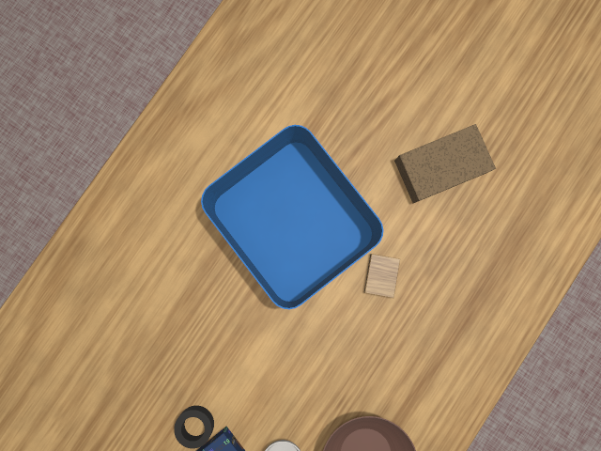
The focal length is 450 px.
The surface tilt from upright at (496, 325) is 90°.
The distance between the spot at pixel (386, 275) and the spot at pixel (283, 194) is 188 millimetres.
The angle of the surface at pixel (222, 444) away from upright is 90°.
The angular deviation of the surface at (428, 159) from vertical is 90°.
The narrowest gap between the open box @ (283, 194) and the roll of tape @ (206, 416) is 184 millimetres.
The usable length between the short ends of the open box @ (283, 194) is 187 millimetres.
